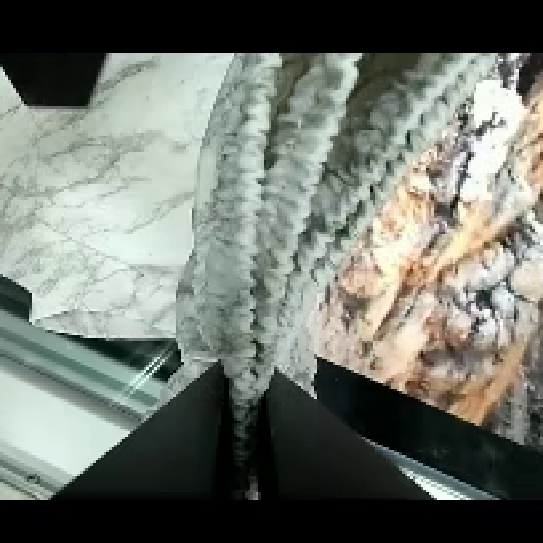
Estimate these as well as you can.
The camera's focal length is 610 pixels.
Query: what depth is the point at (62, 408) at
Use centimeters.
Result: Approx. 47.3 centimeters.
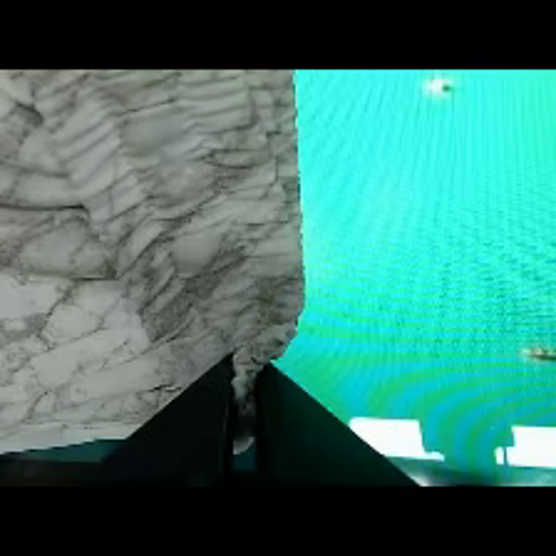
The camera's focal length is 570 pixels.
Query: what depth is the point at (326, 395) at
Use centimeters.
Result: Approx. 18.4 centimeters.
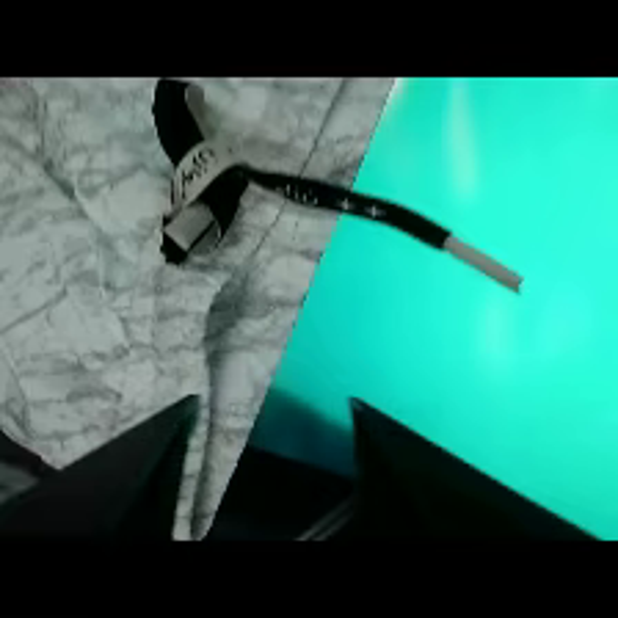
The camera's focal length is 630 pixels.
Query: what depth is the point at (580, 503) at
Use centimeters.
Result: Approx. 25.1 centimeters.
